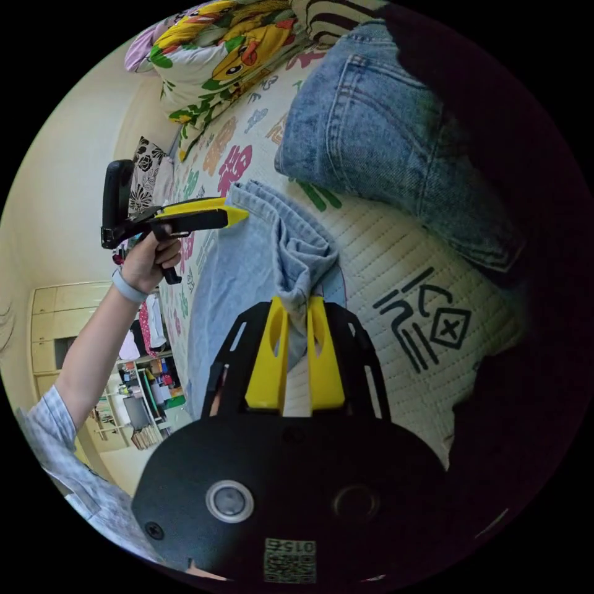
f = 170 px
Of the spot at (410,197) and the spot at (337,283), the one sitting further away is the spot at (337,283).
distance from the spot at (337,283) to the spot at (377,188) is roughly 5 inches
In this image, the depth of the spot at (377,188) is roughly 5 inches.
